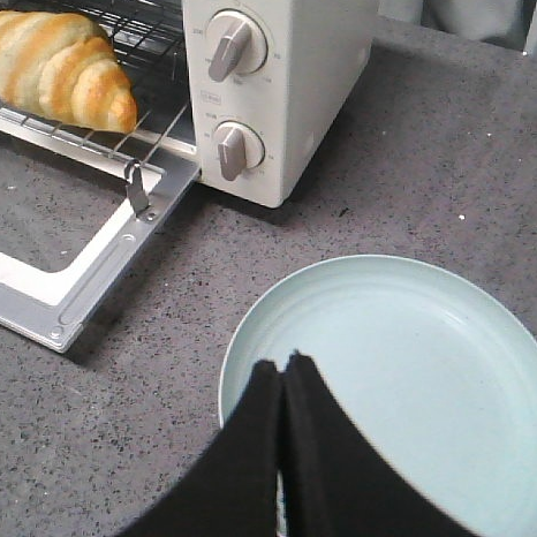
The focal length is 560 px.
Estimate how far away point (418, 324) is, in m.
0.372
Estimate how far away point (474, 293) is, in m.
0.369
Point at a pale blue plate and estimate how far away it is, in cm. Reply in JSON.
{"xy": [443, 380], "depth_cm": 34.8}
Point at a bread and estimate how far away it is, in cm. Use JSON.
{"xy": [51, 67], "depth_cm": 35.2}
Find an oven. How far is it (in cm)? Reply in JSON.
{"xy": [243, 70], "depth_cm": 32.0}
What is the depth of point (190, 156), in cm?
41.1
